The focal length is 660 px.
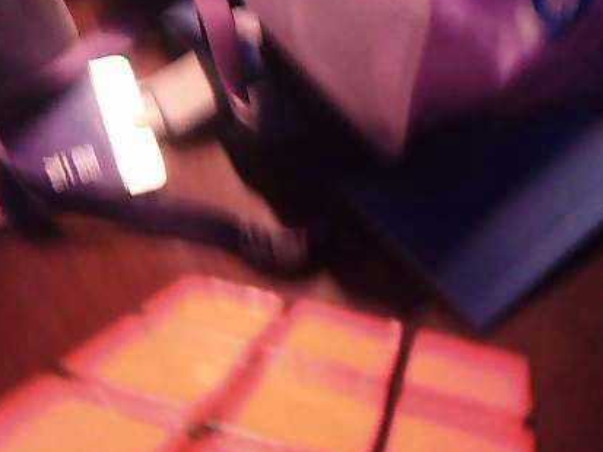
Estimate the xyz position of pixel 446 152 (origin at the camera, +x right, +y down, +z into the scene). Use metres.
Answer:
(0.053, -0.027, 0.244)

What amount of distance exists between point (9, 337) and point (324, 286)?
11.0 cm

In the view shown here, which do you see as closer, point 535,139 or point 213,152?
point 535,139

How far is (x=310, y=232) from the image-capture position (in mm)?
240

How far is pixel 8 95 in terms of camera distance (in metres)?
0.283

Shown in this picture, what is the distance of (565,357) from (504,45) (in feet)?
0.338

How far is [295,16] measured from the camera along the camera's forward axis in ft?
0.759

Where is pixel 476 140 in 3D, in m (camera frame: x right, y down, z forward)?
(0.065, -0.032, 0.244)

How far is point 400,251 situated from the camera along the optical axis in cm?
23.1

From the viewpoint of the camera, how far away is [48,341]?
0.234 metres

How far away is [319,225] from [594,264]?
0.099 meters

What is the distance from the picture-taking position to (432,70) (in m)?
0.200

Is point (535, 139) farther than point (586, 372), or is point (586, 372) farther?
point (535, 139)

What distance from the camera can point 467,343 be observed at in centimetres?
21.7

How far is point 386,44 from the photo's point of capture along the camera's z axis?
0.200m

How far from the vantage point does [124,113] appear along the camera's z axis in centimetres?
27.8

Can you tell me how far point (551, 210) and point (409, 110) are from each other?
0.213 ft

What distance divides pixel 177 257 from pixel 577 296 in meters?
0.143

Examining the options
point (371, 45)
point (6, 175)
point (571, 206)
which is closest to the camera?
point (371, 45)

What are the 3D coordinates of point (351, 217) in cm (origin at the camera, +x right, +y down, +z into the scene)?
(1.8, -0.3, 24.5)

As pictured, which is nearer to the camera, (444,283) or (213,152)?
(444,283)

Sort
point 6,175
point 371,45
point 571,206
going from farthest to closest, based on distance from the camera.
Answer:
point 6,175, point 571,206, point 371,45

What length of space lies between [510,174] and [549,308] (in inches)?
2.00
